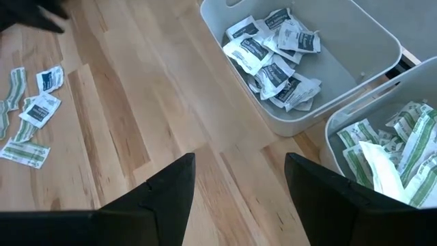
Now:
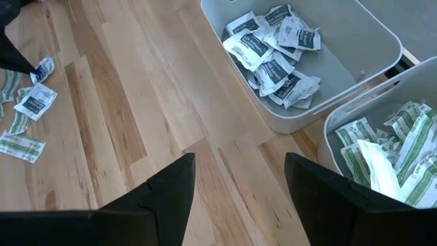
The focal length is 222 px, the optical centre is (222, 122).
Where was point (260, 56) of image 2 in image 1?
[260, 60]
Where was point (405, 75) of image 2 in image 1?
[406, 76]
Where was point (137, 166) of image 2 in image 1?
[141, 171]
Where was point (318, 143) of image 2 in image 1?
[320, 146]
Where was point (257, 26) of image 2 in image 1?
[257, 30]
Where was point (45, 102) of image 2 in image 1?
[49, 110]
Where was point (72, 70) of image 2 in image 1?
[74, 77]
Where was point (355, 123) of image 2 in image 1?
[357, 124]
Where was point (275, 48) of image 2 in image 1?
[275, 52]
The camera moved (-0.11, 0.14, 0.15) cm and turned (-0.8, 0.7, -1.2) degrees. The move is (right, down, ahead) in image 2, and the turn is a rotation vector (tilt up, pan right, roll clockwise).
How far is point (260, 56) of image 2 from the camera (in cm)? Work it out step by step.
Same point in image 1: (260, 60)
Lens distortion: small
Without the rotation = (260, 60) rotated by (0.8, -0.7, 1.2) degrees = (259, 58)
Parallax in y = 58 - 56 = 2 px, too small to triangulate
Depth ≈ 28.4 cm
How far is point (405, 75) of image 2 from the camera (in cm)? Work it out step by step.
Same point in image 1: (406, 76)
Lens distortion: small
Without the rotation = (406, 76) rotated by (0.8, -0.7, 1.2) degrees = (403, 77)
Parallax in x = 403 - 405 = -2 px, too small to triangulate
Depth ≈ 19.6 cm
